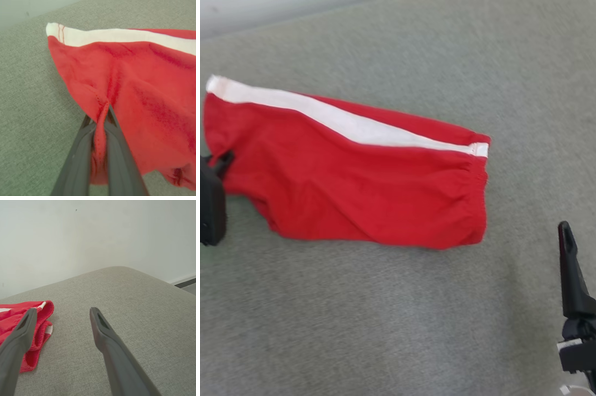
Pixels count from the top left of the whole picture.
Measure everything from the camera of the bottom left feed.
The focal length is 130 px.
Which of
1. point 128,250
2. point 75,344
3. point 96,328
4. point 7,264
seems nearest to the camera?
point 96,328

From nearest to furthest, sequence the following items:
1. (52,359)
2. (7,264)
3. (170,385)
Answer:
1. (170,385)
2. (52,359)
3. (7,264)

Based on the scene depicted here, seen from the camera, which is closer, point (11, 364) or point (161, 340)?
point (11, 364)

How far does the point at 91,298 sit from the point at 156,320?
0.140 m

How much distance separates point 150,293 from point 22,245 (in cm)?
49.2

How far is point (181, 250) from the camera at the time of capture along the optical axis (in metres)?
0.812

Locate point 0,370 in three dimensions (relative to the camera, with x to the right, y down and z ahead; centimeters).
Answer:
(-4.4, 3.3, 5.1)

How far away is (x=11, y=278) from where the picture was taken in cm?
52.6

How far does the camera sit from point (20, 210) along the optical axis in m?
0.456

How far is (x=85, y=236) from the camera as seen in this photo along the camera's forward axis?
1.933ft

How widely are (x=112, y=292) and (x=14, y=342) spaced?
29.2cm

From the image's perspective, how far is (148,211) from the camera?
651mm

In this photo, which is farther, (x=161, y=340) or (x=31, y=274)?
(x=31, y=274)

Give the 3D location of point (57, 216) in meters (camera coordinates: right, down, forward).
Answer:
(-0.156, -0.318, 0.515)

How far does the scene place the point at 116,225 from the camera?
623mm

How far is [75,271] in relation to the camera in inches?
24.82

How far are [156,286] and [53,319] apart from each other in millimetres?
261

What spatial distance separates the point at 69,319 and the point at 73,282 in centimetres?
19.3

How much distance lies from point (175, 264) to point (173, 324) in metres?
0.700

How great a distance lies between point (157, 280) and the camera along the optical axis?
0.394 m

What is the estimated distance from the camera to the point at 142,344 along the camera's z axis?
0.690ft

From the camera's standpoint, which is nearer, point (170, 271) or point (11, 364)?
point (11, 364)

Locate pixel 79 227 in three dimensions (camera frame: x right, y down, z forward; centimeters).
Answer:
(-7.8, -29.0, 56.5)
